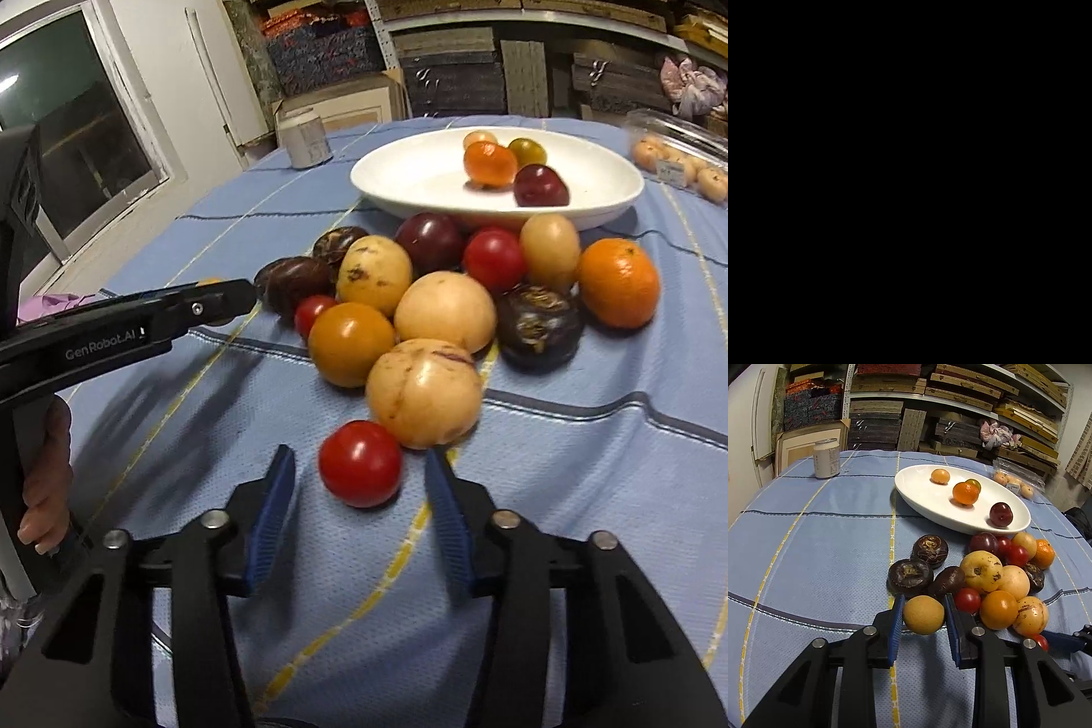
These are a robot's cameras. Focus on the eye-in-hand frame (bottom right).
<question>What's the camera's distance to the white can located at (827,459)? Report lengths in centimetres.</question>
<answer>roughly 31.9 centimetres</answer>
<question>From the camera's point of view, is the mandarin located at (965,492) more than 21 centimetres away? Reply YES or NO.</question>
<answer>YES</answer>
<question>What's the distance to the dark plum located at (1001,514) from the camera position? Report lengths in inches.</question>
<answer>roughly 9.3 inches</answer>
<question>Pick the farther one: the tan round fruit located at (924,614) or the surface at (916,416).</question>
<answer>the surface at (916,416)</answer>
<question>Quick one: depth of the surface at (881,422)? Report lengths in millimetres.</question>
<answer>roughly 1045 millimetres</answer>
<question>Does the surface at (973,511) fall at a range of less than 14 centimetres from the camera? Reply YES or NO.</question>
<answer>NO</answer>
